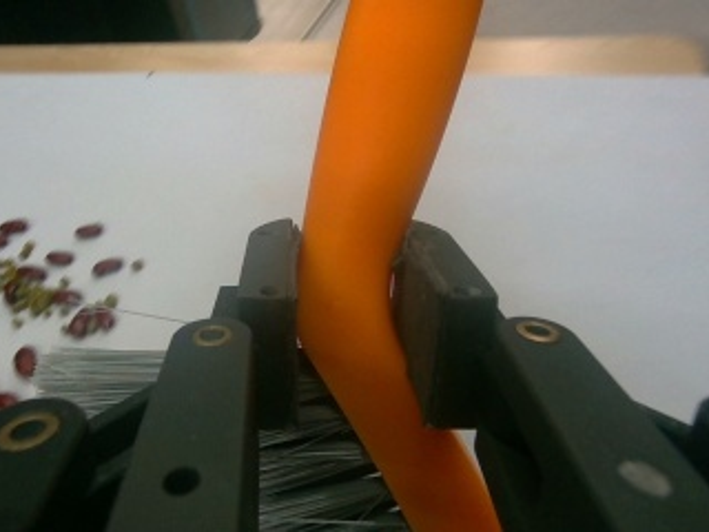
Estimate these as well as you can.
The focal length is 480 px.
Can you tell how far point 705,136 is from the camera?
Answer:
26.9 centimetres.
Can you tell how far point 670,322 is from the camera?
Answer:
19.2 centimetres.
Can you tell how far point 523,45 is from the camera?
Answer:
39.1 centimetres.
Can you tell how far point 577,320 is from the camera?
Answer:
19.6 centimetres.
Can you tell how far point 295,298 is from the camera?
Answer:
7.5 centimetres.
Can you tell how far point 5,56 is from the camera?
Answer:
48.7 centimetres.
